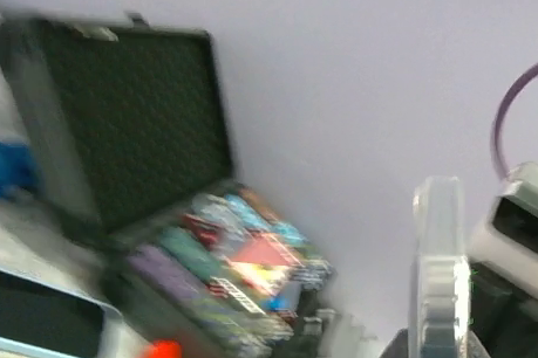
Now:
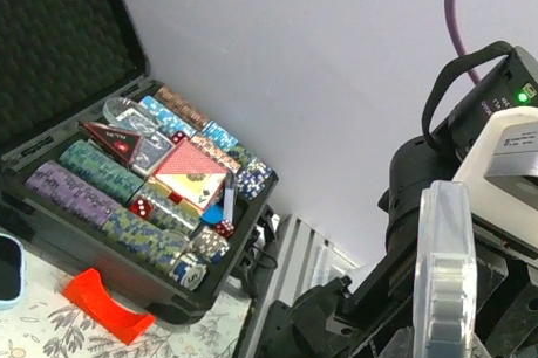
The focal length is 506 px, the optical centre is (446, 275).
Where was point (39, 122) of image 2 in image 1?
[141, 209]
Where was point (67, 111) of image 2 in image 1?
[164, 202]
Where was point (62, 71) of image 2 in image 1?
[172, 171]
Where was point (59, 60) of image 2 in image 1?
[171, 162]
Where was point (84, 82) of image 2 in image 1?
[187, 181]
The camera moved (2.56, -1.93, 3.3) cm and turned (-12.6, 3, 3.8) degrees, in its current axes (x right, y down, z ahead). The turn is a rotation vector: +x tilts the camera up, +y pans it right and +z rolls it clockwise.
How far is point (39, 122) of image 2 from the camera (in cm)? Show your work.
Same point in image 1: (141, 209)
Lens distortion: too large to triangulate
Depth ~ 49.6 cm
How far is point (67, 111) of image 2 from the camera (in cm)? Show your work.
Same point in image 1: (164, 202)
Lens distortion: too large to triangulate
Depth ~ 53.3 cm
